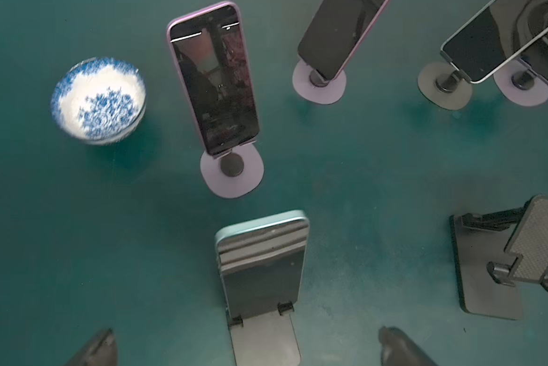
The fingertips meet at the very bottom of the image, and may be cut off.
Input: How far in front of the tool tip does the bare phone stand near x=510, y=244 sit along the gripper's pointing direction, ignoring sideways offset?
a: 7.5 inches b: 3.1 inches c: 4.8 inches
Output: a
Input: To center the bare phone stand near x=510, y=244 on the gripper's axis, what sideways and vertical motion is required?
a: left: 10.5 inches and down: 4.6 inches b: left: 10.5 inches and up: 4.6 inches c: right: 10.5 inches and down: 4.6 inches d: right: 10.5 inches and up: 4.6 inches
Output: c
